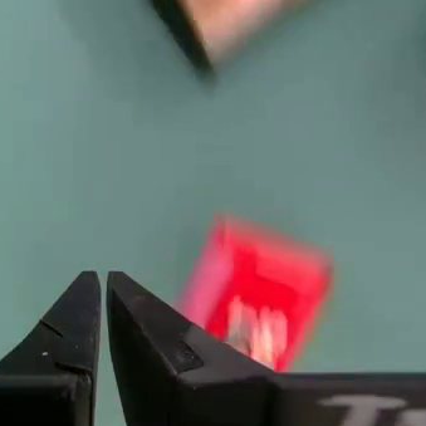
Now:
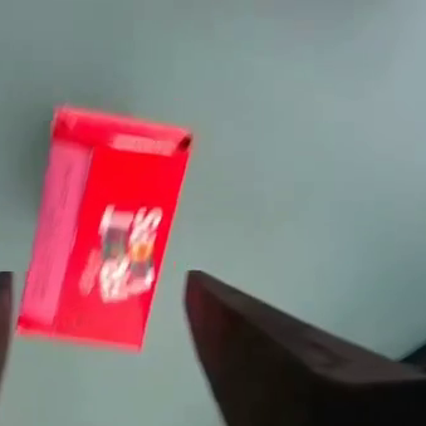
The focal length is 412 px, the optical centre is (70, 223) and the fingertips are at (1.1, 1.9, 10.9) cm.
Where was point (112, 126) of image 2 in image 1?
[260, 258]
